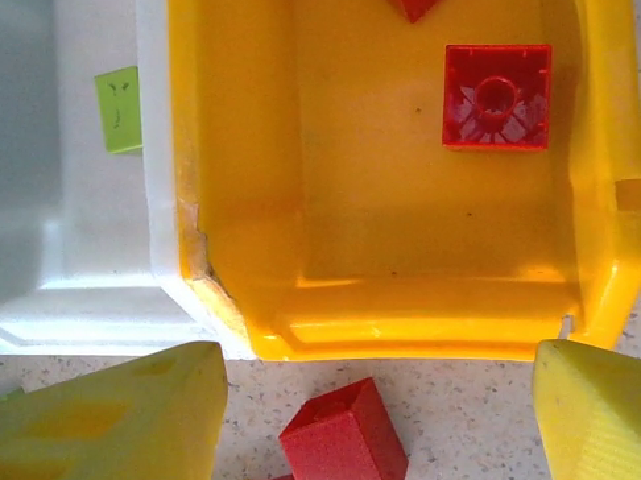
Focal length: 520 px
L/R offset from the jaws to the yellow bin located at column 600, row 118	Right 5cm
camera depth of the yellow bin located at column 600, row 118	12cm
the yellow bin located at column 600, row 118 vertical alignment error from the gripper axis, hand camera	Up 3cm
